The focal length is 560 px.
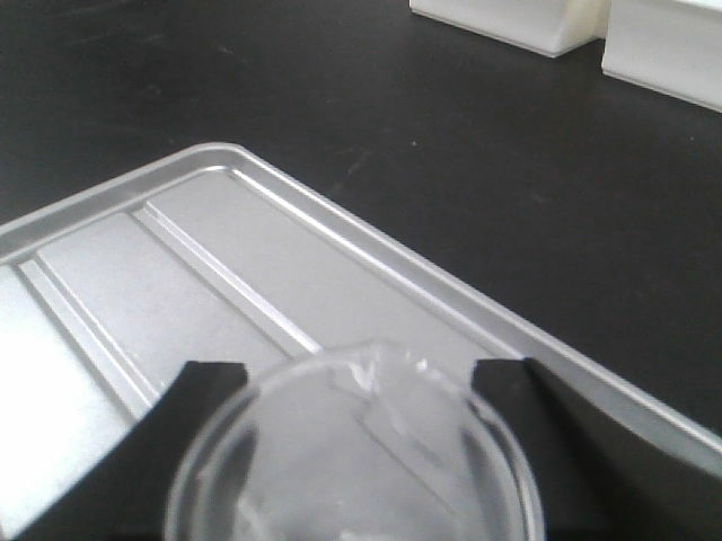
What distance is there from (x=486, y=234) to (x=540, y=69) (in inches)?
7.00

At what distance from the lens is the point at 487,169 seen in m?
0.259

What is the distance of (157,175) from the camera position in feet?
0.759

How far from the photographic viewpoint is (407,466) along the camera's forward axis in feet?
0.537

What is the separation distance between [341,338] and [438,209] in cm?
8.5

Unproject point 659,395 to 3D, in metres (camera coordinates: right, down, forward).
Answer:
(0.086, 0.041, 0.165)

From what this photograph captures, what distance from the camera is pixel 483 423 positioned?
0.094 m

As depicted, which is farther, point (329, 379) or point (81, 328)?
point (81, 328)

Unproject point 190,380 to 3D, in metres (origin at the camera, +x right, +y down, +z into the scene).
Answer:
(-0.031, 0.023, 0.101)

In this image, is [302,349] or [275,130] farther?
[275,130]

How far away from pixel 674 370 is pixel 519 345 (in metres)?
0.047

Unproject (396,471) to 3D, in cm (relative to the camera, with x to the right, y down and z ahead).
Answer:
(1.0, 6.3, 16.2)

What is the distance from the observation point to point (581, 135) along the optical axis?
0.285 meters

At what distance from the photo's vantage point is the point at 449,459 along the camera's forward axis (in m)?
0.164

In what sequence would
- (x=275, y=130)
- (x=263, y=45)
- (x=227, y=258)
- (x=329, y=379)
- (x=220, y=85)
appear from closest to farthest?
(x=329, y=379), (x=227, y=258), (x=275, y=130), (x=220, y=85), (x=263, y=45)

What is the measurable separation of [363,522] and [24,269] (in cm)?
14.4

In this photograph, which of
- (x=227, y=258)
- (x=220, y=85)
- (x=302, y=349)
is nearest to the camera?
(x=302, y=349)

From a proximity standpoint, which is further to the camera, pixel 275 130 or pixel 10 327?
pixel 275 130

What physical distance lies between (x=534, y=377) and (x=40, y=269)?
0.568 feet

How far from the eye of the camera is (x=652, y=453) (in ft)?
0.257

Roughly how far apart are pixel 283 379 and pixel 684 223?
0.194m

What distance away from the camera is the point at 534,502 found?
0.251 ft

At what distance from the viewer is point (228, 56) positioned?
362 mm
